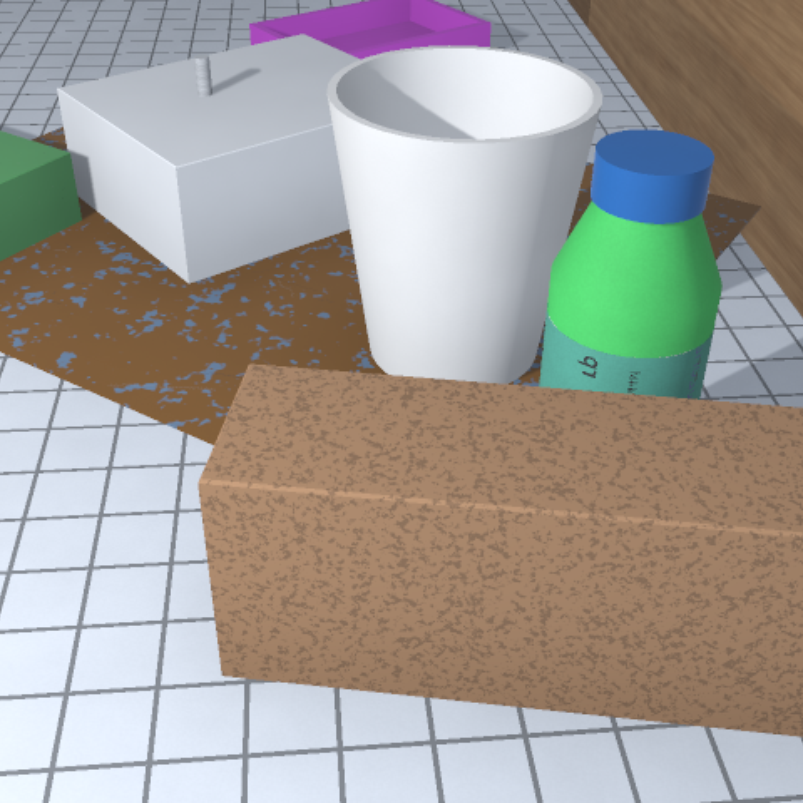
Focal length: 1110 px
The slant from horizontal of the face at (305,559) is 90°.
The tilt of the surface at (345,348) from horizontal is 0°.
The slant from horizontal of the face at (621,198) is 90°.
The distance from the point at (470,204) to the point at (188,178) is 6 inches.
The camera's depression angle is 36°.
